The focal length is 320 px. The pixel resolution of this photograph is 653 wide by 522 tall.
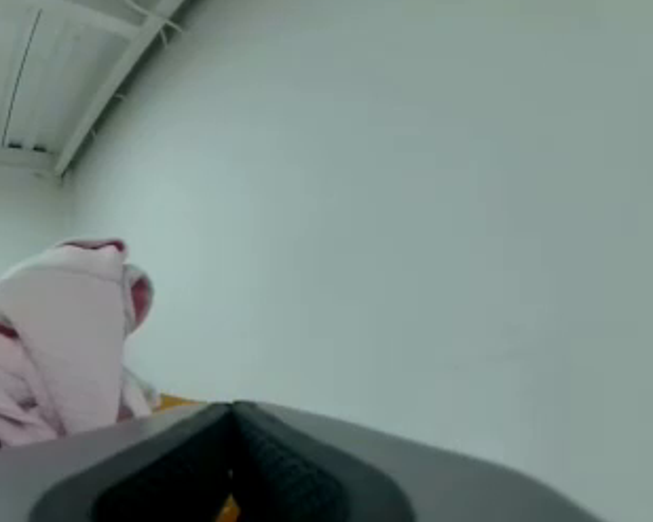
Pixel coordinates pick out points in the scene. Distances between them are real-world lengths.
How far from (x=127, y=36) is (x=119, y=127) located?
65.3 cm

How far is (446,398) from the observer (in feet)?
2.687

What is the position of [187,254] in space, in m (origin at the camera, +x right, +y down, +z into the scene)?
(-0.621, -0.023, 1.339)

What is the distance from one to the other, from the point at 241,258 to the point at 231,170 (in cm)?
36.3

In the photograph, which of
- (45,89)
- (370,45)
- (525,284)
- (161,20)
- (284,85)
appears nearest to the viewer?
(525,284)

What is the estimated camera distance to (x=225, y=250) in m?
1.213

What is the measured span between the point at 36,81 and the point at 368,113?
2233mm

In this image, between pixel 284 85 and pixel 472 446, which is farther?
pixel 284 85

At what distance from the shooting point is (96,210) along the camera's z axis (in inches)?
73.89

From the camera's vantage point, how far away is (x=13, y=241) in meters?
1.859

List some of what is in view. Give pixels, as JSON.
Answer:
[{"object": "cloth", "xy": [32, 343]}]

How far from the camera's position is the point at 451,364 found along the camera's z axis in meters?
0.819

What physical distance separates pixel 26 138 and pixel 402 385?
10.562 ft

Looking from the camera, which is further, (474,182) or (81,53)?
(81,53)

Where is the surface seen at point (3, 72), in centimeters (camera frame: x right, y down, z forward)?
(-200.6, -123.1, 115.8)

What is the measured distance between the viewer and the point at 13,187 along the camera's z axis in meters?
1.867

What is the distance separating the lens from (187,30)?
1.338 meters

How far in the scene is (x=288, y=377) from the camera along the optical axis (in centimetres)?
105.7
